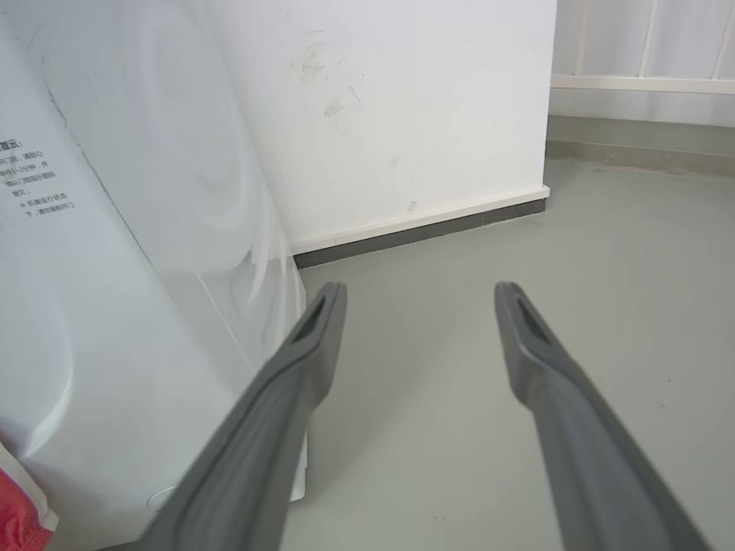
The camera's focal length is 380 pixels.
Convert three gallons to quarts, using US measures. Three US gallons equal 12 quarts.
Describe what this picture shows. Two grey gripper fingers reach over a plain grey floor, with a glossy white panel bearing printed text and a bit of red material on the left, and a scuffed white wall behind.
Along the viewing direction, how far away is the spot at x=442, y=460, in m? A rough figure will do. Approximately 0.55 m.
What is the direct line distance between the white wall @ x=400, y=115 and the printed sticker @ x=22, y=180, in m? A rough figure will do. Approximately 0.71 m.
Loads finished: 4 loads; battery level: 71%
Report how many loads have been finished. 4 loads
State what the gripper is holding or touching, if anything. The gripper is open and holding nothing.
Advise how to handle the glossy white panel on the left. Gently, to avoid scratching it
